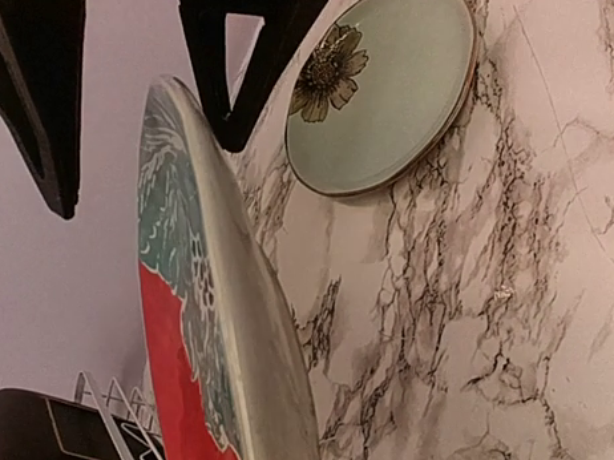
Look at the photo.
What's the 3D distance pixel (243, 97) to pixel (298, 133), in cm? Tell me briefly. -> distance from pixel (243, 97) to pixel (298, 133) is roughly 23.0 centimetres
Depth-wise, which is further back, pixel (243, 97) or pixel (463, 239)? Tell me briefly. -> From the camera's viewpoint, the farther of pixel (243, 97) and pixel (463, 239) is pixel (463, 239).
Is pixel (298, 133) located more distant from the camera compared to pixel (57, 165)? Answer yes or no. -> Yes
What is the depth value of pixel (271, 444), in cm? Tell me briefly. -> From where the picture was taken, pixel (271, 444) is about 6.7 centimetres away.
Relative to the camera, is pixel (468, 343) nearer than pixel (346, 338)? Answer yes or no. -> Yes
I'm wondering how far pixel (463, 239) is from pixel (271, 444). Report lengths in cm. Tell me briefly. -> The estimated distance from pixel (463, 239) to pixel (271, 444) is 22.2 centimetres.
